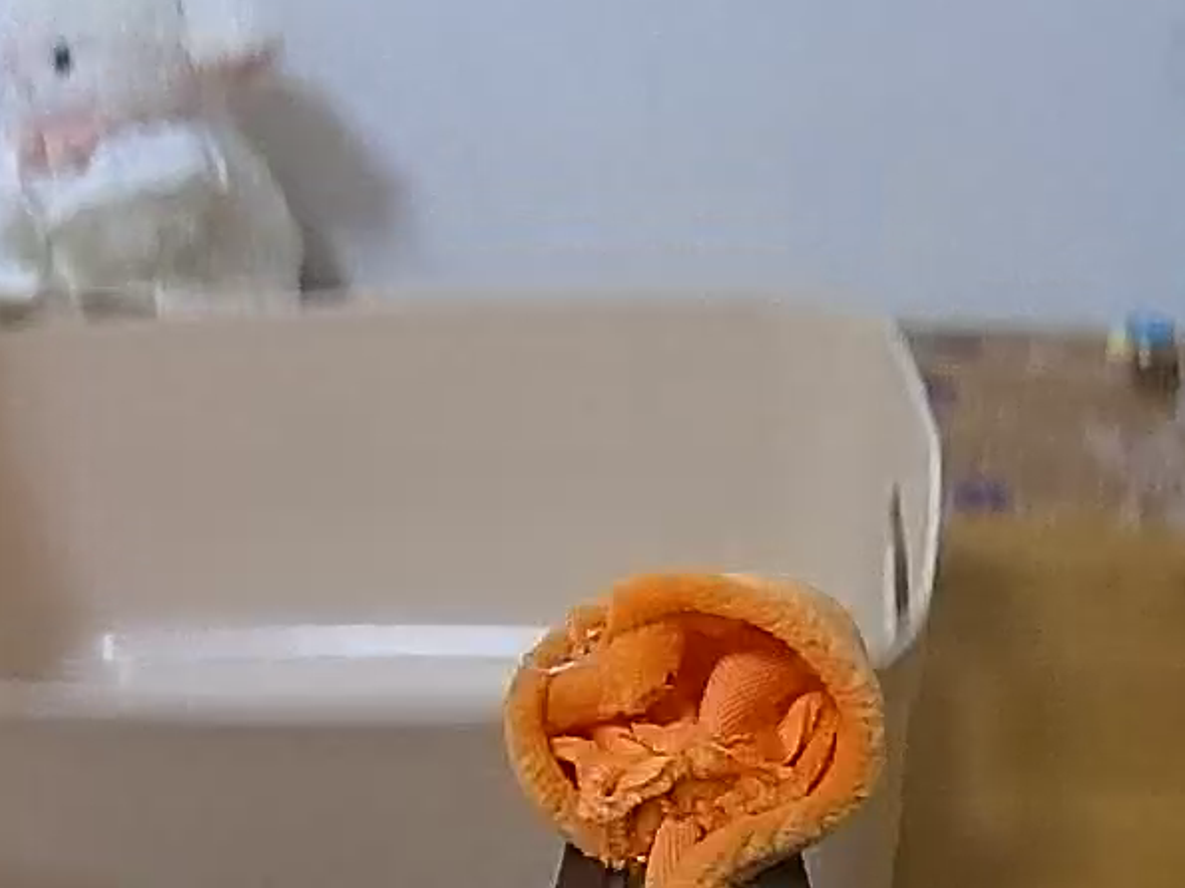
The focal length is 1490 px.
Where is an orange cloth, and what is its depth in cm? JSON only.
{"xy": [694, 753], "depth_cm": 12.6}
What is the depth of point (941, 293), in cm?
71.0
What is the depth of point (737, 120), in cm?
68.6
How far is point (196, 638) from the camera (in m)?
0.481
